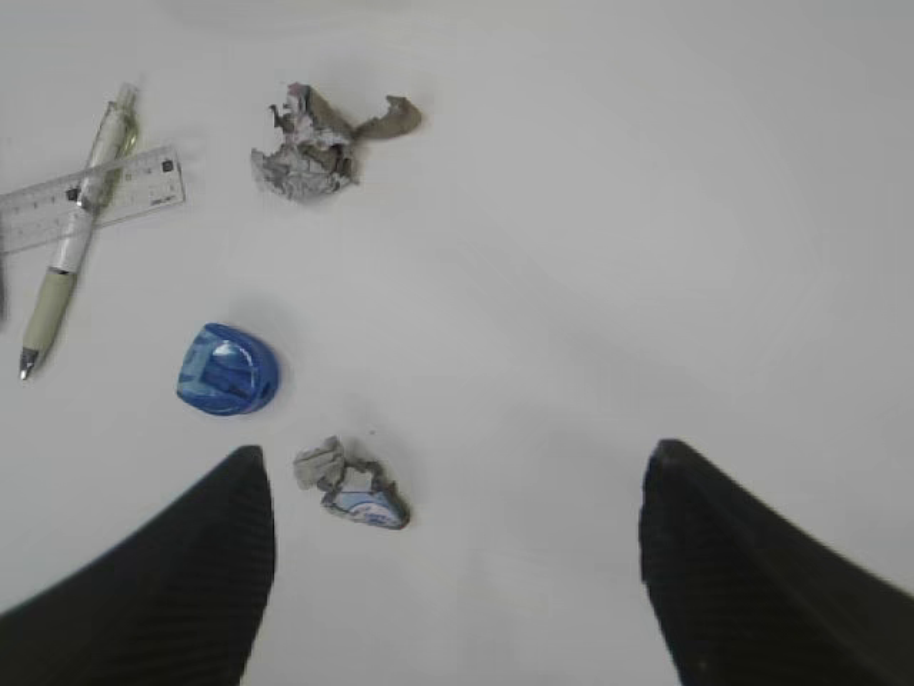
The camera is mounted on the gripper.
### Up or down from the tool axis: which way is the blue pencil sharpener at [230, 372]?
Down.

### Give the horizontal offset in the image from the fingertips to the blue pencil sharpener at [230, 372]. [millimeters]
Left by 93 mm.

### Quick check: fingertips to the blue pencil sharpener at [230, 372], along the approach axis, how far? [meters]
0.169 m.

